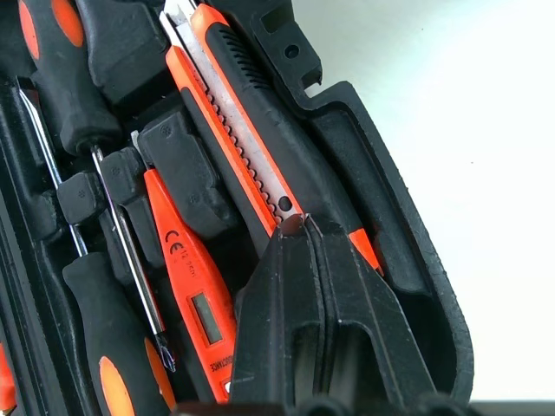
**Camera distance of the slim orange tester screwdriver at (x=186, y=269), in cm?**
11.3 centimetres or so.

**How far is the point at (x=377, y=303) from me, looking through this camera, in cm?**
I'd estimate 6.4 centimetres.

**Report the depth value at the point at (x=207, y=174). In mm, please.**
The point at (x=207, y=174) sits about 116 millimetres away.

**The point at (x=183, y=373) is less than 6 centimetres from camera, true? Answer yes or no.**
No

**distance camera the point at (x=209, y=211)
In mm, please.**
It's about 115 millimetres away.

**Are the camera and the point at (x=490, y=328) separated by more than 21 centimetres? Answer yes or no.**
No

